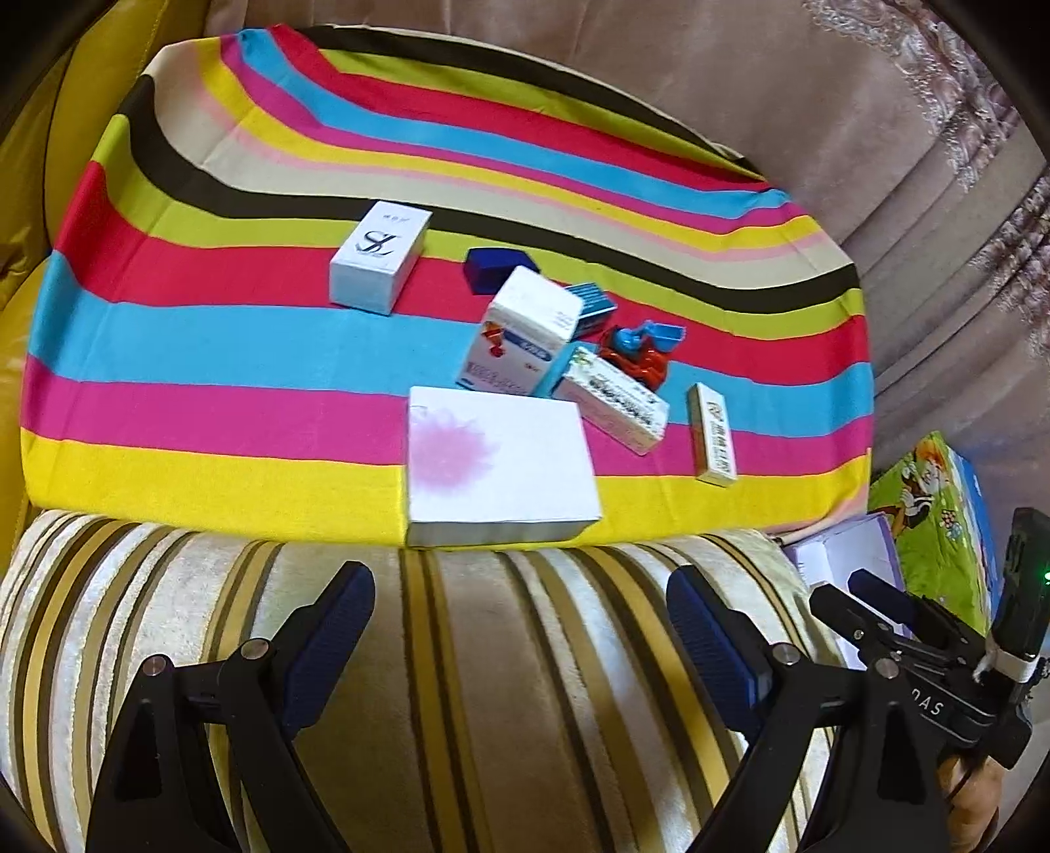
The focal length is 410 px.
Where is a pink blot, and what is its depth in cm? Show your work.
Location: (450, 454)
Endpoints: (409, 448), (493, 452)
Span in pixels = √((493 - 409)² + (452 - 448)²) = 84 px
Physical span ≈ 3.7 cm
Depth = focal length · physical span / span in pixels = 410 · 3.7 / 84 = 18.1 cm
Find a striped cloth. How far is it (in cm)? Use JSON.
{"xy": [198, 386], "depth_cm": 17.3}
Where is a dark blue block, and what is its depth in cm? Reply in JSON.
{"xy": [490, 264], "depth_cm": 25.5}
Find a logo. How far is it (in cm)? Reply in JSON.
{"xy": [377, 238], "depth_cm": 21.6}
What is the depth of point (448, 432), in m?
0.176
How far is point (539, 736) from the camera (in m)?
0.099
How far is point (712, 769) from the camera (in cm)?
9.4
